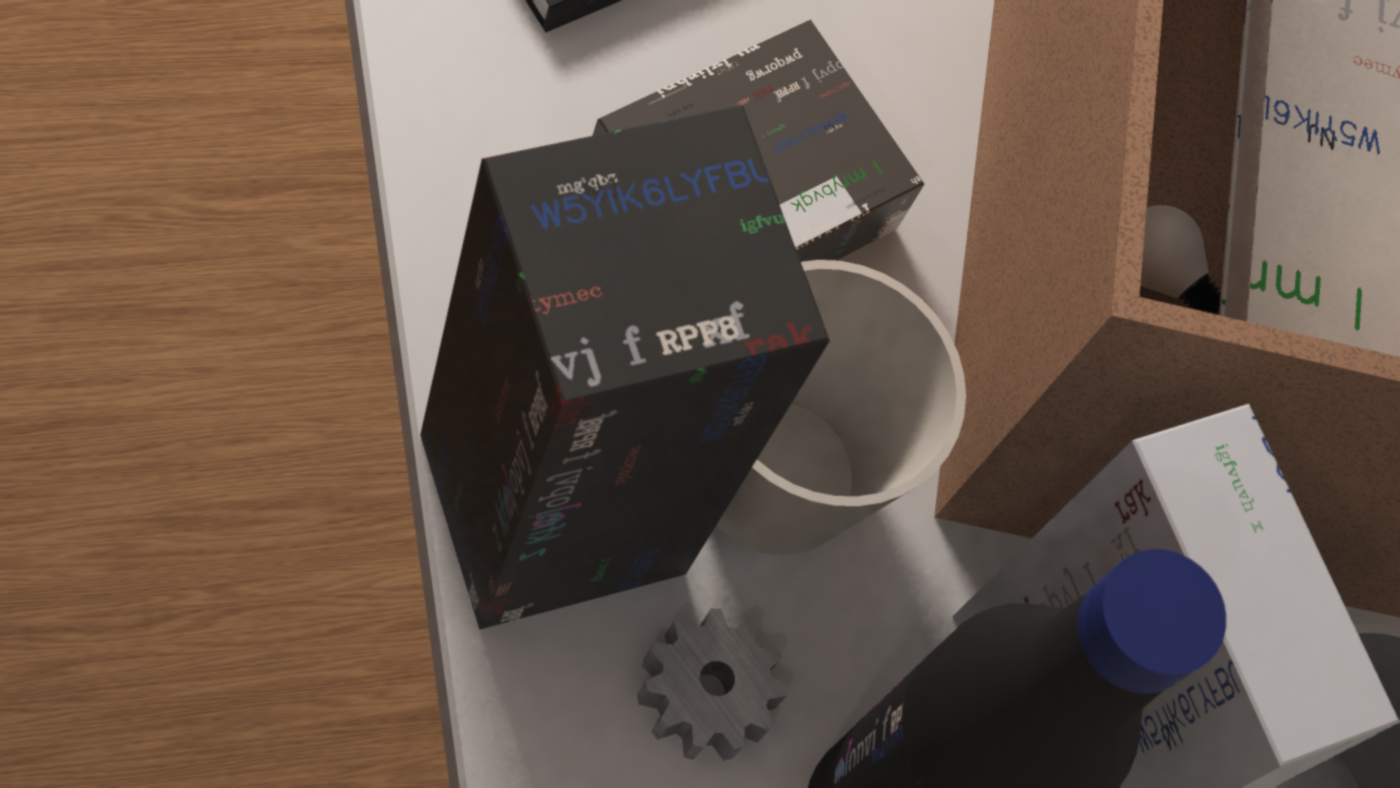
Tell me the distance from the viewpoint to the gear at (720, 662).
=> Estimated at 72 cm.
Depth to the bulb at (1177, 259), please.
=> That's 80 cm.
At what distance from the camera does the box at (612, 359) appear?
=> The depth is 56 cm.
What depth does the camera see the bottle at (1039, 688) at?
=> The camera is 56 cm from the bottle at (1039, 688).
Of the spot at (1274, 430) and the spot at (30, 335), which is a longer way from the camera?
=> The spot at (30, 335) is the more distant one.
